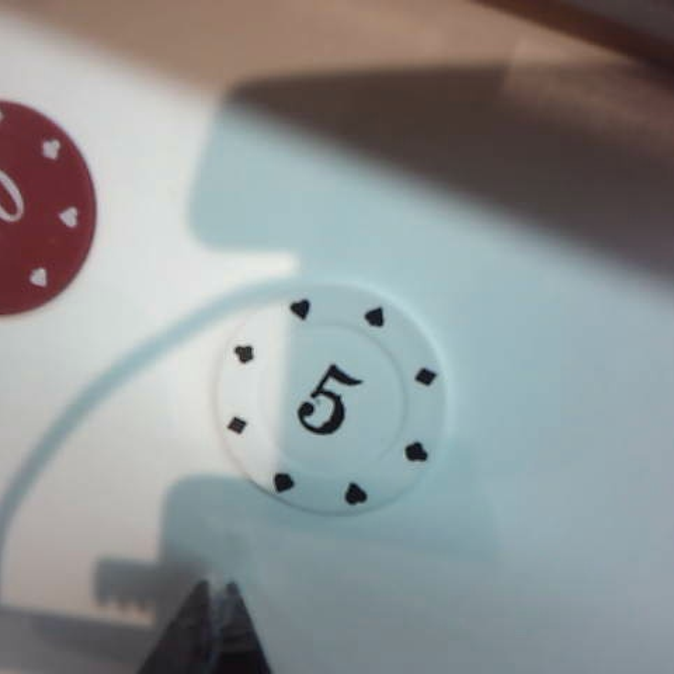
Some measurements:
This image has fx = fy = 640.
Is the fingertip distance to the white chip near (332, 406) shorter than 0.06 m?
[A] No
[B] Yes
[B]
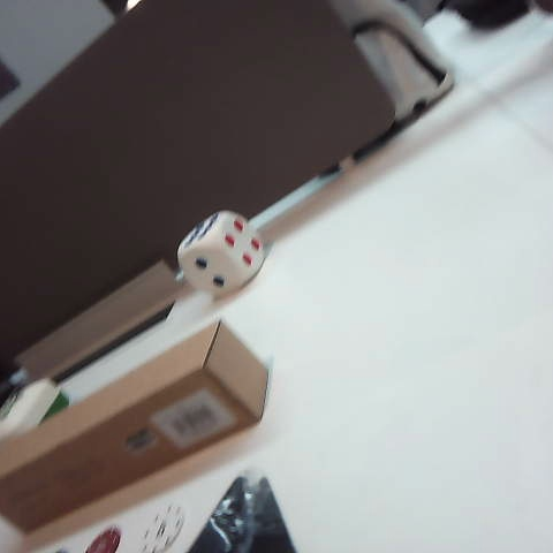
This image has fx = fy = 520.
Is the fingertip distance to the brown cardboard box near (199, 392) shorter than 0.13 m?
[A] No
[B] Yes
[A]
